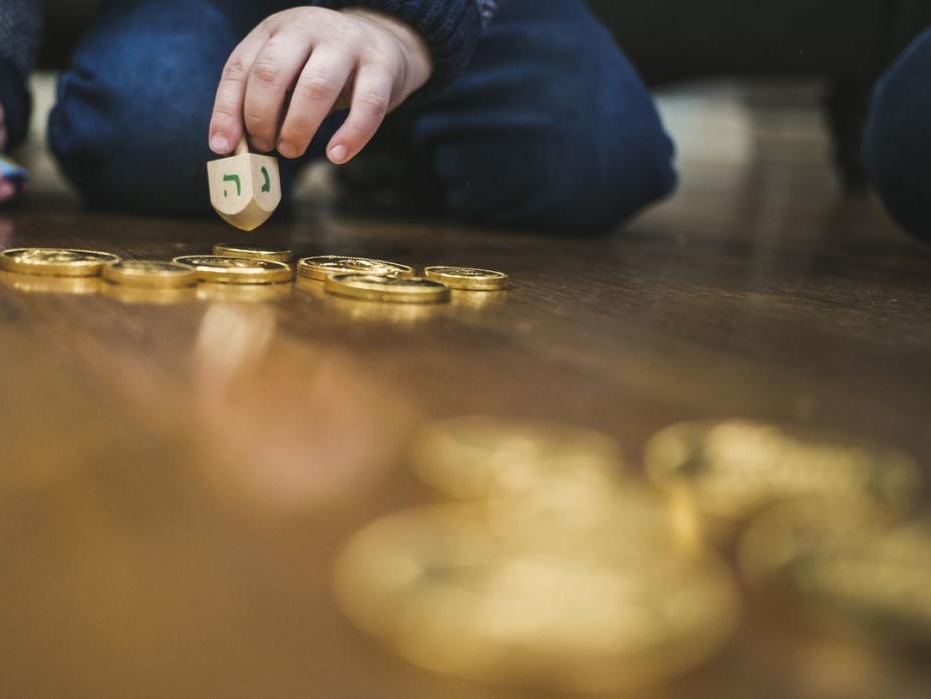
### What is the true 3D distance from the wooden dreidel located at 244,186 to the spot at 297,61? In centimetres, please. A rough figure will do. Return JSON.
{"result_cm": 5}

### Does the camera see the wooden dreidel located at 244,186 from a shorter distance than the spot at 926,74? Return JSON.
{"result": true}

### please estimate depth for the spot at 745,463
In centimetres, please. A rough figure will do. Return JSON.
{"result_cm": 33}

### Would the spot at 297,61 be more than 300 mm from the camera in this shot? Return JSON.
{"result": true}

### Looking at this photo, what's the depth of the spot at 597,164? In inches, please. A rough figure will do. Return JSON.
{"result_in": 29}

